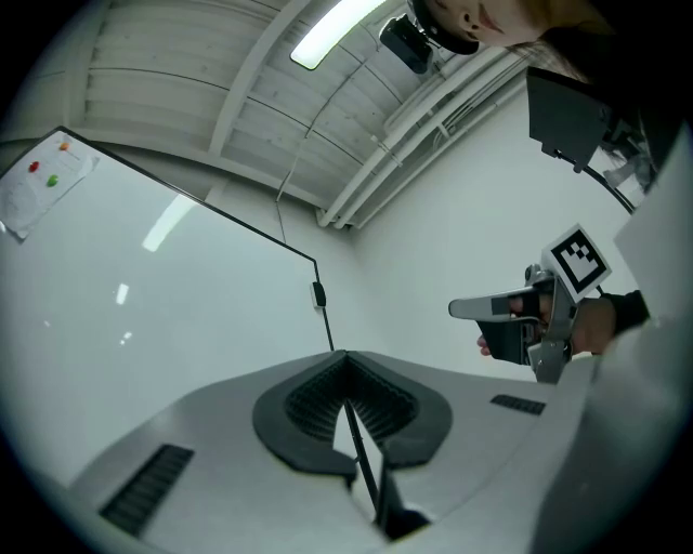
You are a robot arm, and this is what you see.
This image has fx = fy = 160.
> What is the distance between the camera and the spot at pixel 402,207? No need to be exact. Spell it out.
One hundred sixty centimetres
> Compute the depth of the spot at pixel 273,162 in camera coordinates. No need to be exact. Spell it out.
One hundred thirty-three centimetres
> I wonder if the spot at pixel 312,312 is further away from the camera than the spot at pixel 463,233. (yes/no)
No
> So how far away from us is the spot at pixel 261,195 in this picture? No need to be exact. Spell it out.
One hundred thirty-eight centimetres
> Work out how far the spot at pixel 231,227 is from the camera's viewpoint. No need to be exact. Spell it out.
Forty-nine centimetres
